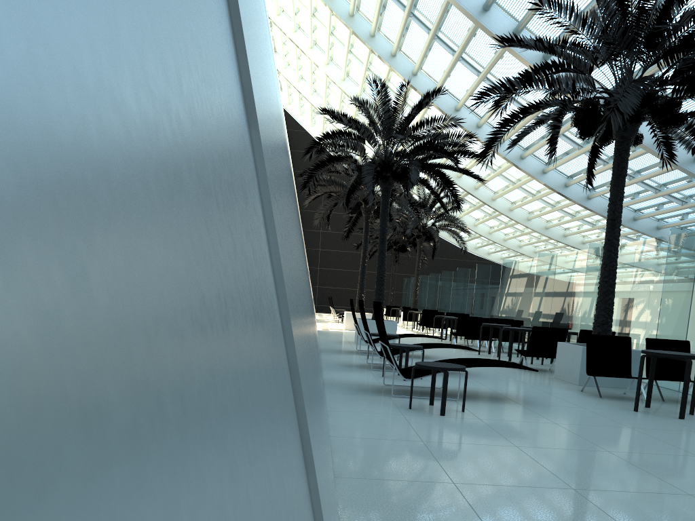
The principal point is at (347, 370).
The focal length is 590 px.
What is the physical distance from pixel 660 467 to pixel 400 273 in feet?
118

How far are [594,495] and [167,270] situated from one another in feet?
13.3

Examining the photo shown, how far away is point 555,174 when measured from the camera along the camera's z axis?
21.3 meters

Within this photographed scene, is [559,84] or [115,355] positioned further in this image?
[559,84]

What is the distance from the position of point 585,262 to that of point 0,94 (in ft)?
48.1

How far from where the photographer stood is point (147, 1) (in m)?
0.38

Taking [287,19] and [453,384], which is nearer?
[453,384]

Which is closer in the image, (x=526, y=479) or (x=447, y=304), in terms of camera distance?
(x=526, y=479)

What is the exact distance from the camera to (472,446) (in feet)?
16.4

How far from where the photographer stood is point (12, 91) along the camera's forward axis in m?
0.17

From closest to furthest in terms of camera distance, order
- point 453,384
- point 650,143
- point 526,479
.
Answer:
point 526,479
point 453,384
point 650,143

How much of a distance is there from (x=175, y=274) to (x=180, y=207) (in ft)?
0.23

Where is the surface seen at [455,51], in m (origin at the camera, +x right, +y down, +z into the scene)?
(3.22, -9.57, 17.72)

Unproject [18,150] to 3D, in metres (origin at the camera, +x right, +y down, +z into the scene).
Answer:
(-0.09, -0.06, 0.17)

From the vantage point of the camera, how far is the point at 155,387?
0.86ft

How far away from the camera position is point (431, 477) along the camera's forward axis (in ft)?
13.3

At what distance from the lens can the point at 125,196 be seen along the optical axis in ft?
0.86

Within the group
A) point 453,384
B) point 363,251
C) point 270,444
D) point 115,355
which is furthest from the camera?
point 363,251

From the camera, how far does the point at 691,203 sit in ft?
60.0

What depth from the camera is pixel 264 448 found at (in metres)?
0.62

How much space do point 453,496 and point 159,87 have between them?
351cm

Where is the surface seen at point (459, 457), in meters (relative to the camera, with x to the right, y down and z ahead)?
(0.88, 0.68, 4.61)

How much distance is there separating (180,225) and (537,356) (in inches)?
462
